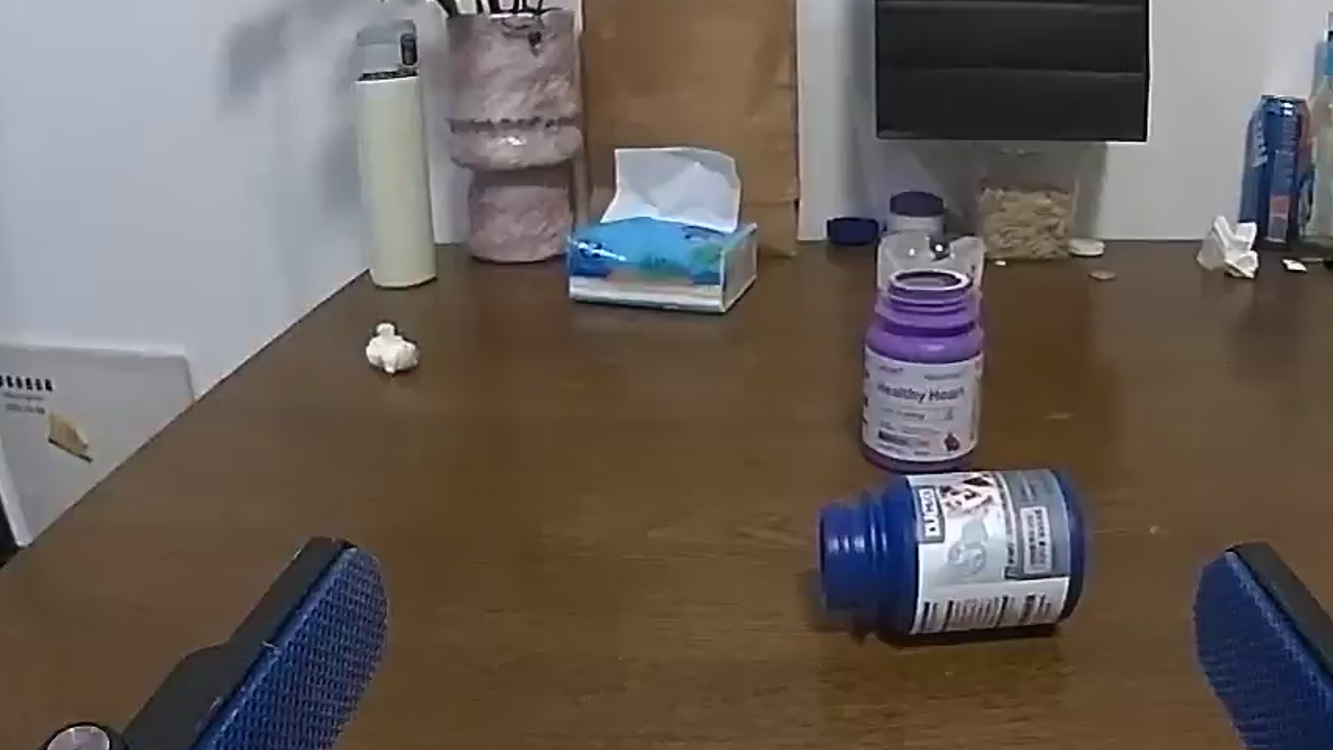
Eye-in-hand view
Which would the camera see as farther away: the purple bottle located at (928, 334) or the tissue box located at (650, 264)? the tissue box
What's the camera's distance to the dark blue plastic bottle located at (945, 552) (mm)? 333 mm
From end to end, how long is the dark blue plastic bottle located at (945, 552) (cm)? 9.9 cm
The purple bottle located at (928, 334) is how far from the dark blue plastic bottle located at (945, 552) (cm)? 15.8 cm
